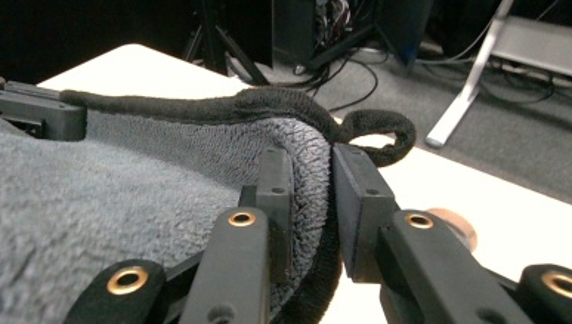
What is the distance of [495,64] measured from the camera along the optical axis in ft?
5.291

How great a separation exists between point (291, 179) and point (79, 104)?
0.501 ft

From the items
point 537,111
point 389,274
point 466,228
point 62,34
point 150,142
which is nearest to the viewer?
point 389,274

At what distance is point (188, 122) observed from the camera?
0.133 metres

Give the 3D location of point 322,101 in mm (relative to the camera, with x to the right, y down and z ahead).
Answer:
(171, -281, 1485)

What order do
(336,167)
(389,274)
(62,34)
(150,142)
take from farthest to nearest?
(62,34) > (150,142) > (336,167) > (389,274)

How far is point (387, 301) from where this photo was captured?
0.229 ft

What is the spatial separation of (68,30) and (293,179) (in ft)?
4.247

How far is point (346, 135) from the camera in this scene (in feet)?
0.343

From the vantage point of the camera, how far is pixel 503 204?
0.288m

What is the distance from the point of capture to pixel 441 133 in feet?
4.080

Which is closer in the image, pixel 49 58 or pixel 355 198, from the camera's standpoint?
pixel 355 198

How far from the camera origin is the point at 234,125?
113mm

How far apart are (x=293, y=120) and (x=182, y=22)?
1.454m

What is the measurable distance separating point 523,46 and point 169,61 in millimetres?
1321

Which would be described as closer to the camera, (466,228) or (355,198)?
(355,198)

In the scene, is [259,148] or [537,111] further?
[537,111]

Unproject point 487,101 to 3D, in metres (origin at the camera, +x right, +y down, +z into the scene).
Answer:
(0.912, -0.276, 1.449)

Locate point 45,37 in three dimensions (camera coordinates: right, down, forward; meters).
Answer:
(-0.777, -0.401, 1.021)

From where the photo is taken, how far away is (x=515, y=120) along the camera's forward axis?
1.344 metres

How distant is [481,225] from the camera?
0.895ft

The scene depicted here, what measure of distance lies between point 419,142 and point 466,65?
28.18 inches

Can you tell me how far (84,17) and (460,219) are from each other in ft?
4.176
